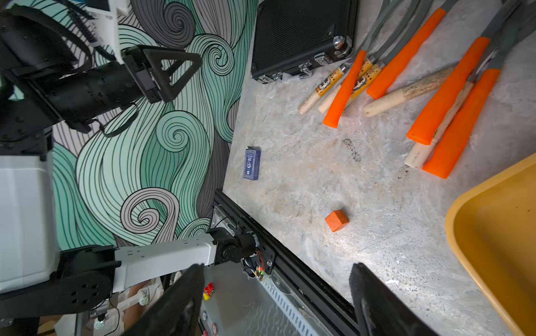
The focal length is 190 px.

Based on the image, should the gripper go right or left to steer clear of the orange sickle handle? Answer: left
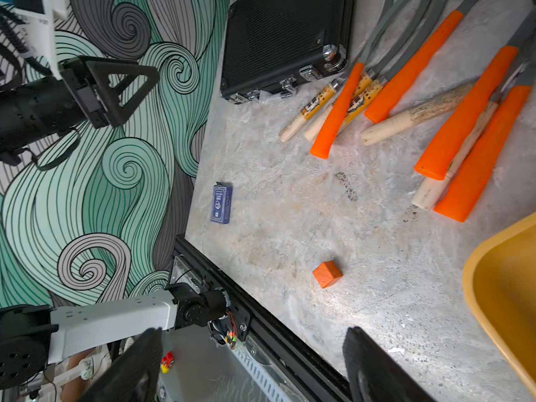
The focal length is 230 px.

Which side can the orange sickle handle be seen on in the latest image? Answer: right
